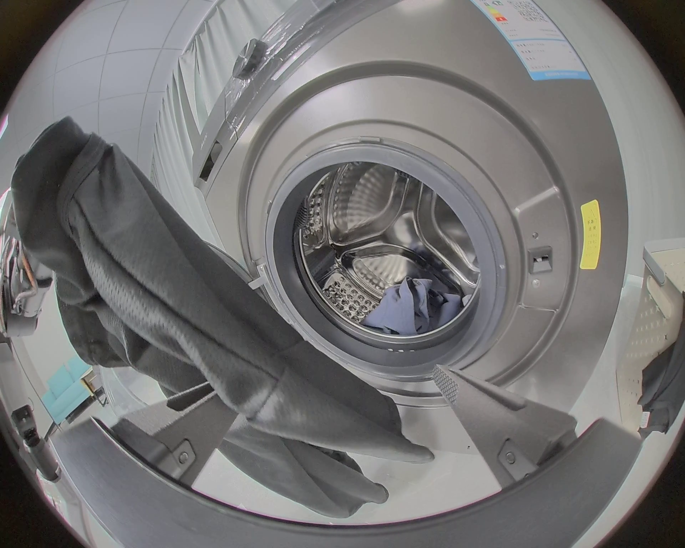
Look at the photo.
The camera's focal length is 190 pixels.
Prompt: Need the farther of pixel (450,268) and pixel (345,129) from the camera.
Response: pixel (450,268)

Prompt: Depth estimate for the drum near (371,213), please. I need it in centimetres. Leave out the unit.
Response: 48.0

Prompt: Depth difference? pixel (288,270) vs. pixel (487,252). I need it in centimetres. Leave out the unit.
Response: 19.1

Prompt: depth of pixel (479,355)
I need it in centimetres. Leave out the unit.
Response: 17.1

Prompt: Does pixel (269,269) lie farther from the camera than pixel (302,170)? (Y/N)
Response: Y

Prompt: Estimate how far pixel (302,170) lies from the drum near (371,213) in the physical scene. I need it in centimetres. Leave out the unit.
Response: 31.7

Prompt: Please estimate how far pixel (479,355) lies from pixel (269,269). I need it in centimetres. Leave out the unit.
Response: 33.1

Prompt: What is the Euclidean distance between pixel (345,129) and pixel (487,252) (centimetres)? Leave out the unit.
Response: 17.2

